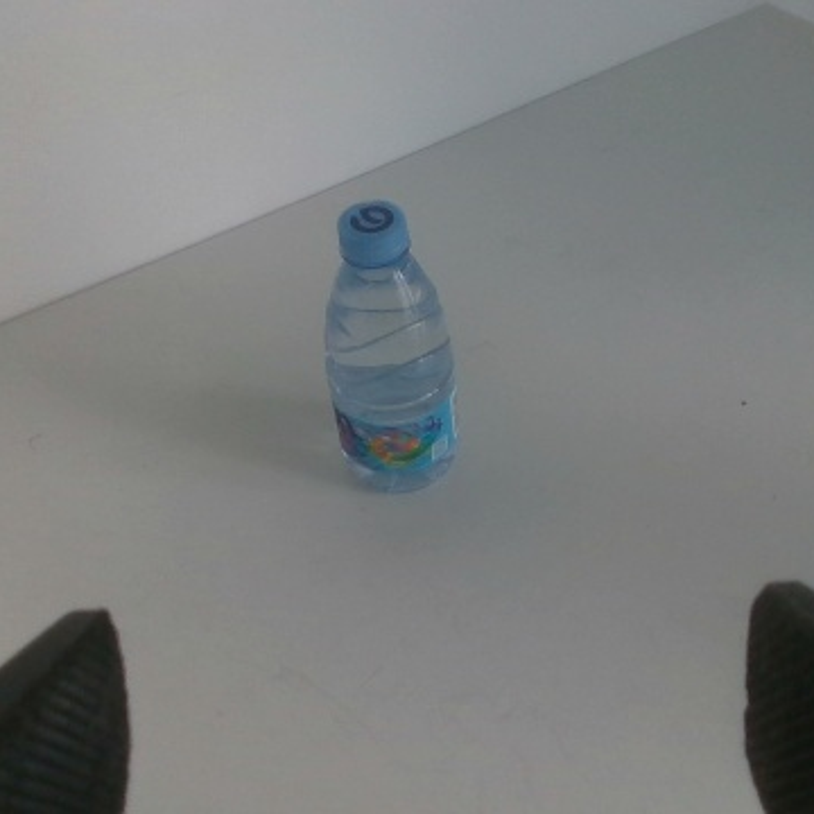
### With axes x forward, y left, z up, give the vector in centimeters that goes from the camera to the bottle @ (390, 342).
47.6, 1.1, 3.0

